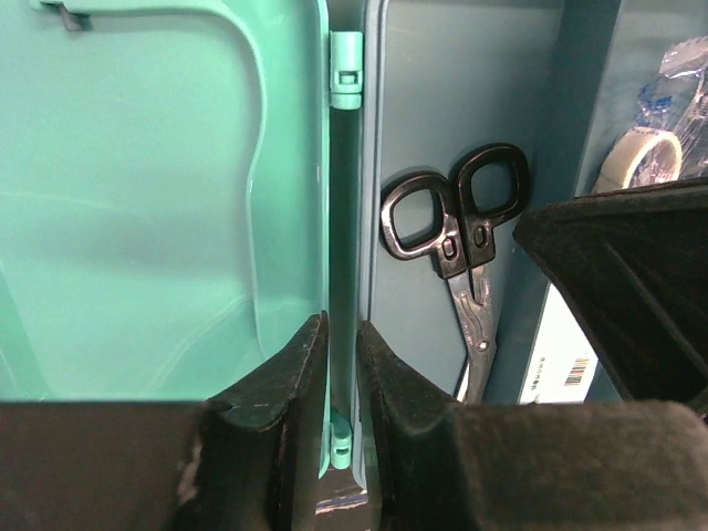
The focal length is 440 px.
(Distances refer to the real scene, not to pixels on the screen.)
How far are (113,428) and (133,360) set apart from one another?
16.9cm

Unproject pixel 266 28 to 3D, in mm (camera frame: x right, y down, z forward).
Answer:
(-23, -68, 123)

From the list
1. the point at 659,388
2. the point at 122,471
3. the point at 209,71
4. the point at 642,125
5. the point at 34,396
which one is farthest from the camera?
the point at 34,396

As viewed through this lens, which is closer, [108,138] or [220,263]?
[108,138]

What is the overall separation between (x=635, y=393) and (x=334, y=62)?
117 millimetres

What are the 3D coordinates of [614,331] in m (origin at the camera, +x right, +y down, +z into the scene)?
(0.077, 0.018, 0.123)

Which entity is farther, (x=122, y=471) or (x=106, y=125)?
(x=106, y=125)

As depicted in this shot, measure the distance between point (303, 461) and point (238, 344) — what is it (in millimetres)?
113

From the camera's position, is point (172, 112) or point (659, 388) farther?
point (172, 112)

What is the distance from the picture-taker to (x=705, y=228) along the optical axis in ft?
0.320

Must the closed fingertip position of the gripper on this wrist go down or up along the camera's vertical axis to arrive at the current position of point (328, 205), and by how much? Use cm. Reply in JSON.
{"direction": "up", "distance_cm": 3.8}

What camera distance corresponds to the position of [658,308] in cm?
11.1

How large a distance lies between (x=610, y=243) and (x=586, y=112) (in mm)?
59

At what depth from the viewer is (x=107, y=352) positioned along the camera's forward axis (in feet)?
0.587

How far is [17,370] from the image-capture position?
175mm

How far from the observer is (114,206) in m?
0.152

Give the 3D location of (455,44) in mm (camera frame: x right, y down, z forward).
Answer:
(35, -73, 140)

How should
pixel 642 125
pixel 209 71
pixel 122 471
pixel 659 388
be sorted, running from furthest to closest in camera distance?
pixel 642 125 > pixel 209 71 > pixel 659 388 > pixel 122 471

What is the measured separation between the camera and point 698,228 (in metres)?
0.099

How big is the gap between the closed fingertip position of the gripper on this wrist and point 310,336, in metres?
0.033

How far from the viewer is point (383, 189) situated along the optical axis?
15.6cm

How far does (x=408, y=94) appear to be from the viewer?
143mm

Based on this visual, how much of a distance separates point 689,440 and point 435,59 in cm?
13.5

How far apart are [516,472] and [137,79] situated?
14.9 cm

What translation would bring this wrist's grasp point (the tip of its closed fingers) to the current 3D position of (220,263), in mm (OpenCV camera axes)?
(-47, -21, 18)

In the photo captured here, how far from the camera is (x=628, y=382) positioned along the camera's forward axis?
11.5 cm

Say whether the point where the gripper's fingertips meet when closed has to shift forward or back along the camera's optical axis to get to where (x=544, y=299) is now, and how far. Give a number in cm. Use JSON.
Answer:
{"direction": "forward", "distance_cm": 3.4}
